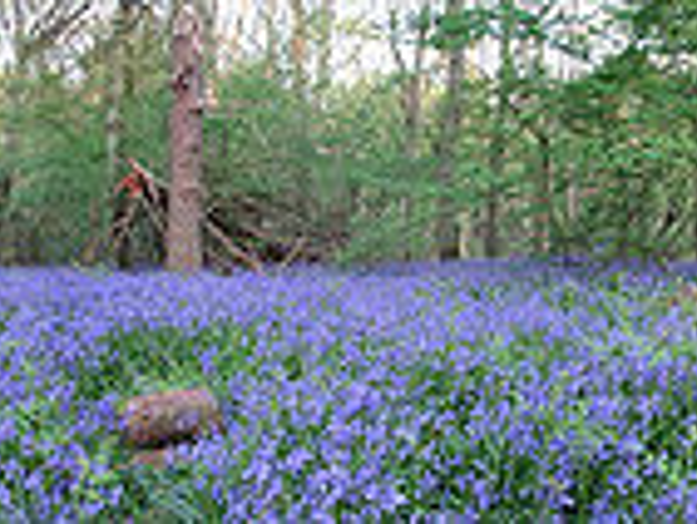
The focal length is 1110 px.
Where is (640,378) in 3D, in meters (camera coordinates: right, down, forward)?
(0.95, 0.39, 3.86)

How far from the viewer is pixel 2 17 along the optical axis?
1880cm

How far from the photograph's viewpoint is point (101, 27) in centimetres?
1869

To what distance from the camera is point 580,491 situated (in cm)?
268

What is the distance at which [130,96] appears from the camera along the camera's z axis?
18023 millimetres

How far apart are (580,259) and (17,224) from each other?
1198 cm

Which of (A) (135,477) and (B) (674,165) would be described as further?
(B) (674,165)

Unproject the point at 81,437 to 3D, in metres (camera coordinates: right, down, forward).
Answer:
(-0.73, 0.47, 2.92)

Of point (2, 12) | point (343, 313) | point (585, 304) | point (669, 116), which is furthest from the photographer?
point (2, 12)

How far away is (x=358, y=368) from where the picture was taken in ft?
13.1

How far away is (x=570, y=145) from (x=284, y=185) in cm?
809

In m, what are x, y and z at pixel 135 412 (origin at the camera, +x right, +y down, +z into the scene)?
(-0.64, 0.45, 3.24)

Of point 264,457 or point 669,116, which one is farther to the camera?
point 669,116

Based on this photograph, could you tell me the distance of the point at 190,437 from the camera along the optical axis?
10.8ft

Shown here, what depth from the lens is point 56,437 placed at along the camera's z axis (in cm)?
262

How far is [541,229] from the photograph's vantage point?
12.3 metres

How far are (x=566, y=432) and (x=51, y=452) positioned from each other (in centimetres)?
130

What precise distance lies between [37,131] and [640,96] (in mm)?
11461

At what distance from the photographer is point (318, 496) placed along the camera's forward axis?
229cm

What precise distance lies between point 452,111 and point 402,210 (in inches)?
192

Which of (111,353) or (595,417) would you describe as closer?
(595,417)

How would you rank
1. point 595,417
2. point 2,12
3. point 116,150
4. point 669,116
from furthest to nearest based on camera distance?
point 2,12, point 116,150, point 669,116, point 595,417

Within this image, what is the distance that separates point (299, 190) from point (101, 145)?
10.5 feet
